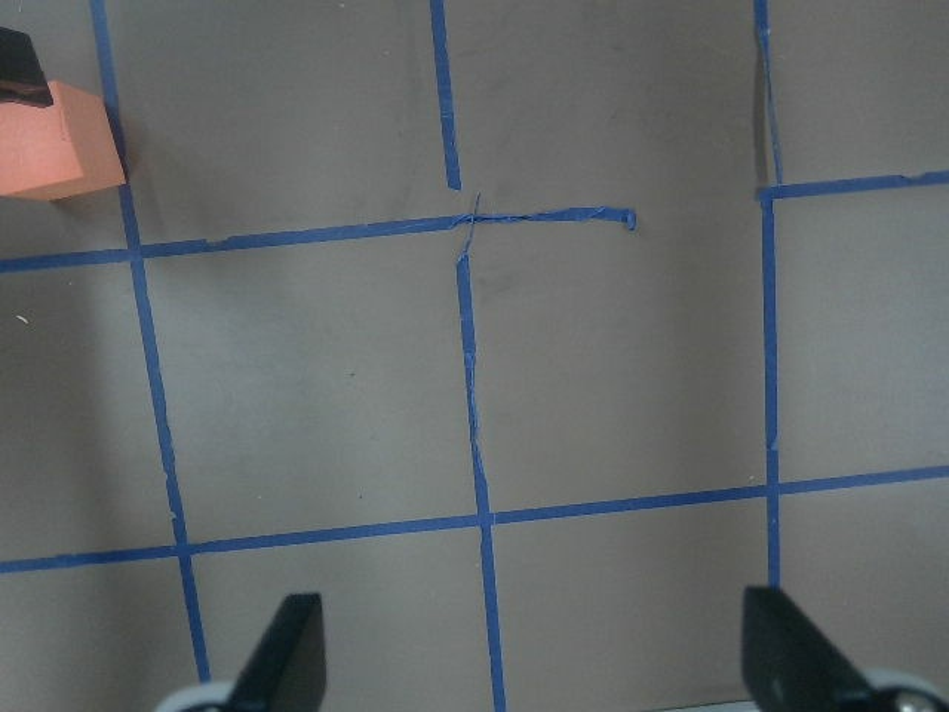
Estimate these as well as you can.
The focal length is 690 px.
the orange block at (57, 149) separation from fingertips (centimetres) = 44.9
